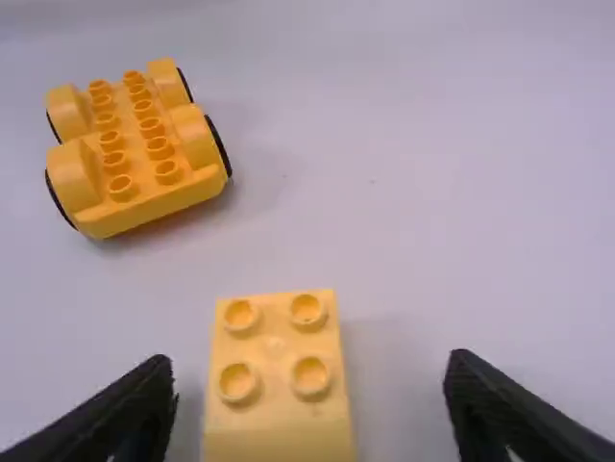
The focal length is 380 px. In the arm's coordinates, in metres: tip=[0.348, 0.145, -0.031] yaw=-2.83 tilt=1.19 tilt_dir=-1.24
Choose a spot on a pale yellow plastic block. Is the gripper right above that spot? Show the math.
Pale yellow plastic block: at (276, 399)
Spot straight below the gripper: (311, 373)
Gap right in the image ~ -0.007 m
Gap up in the image ~ -0.009 m
Image right, in the arm's axes = (cos(yaw), sin(yaw)) = (cos(-2.83), sin(-2.83)) = (-0.952, -0.307)
Image up, in the arm's axes = (-sin(yaw), cos(yaw)) = (0.307, -0.952)
Move = gap right * image right + gap up * image up = -0.007 * (-0.952, -0.307) + (-0.009) * (0.307, -0.952) = (0.004, 0.011) m
New position = tip + move = (0.348, 0.145) + (0.004, 0.011) = (0.352, 0.156) m
Length of the move = sqrt(0.004**2 + 0.011**2) = 0.012 m
Lined up (within 0.02 m)? 0.012 < 0.02, so yes
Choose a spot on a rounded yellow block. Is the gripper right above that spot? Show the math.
Rounded yellow block: at (67, 111)
Spot straight below the gripper: (311, 373)
Gap right in the image ~ -0.098 m
Gap up in the image ~ 0.103 m
Image right, in the arm's axes = (cos(yaw), sin(yaw)) = (cos(-2.83), sin(-2.83)) = (-0.952, -0.307)
Image up, in the arm's axes = (-sin(yaw), cos(yaw)) = (0.307, -0.952)
Move = gap right * image right + gap up * image up = -0.098 * (-0.952, -0.307) + 0.103 * (0.307, -0.952) = (0.125, -0.068) m
New position = tip + move = (0.348, 0.145) + (0.125, -0.068) = (0.473, 0.077) m
Length of the move = sqrt(0.125**2 + (-0.068)**2) = 0.142 m
Lined up (within 0.02 m)? 0.142 >= 0.02, so no
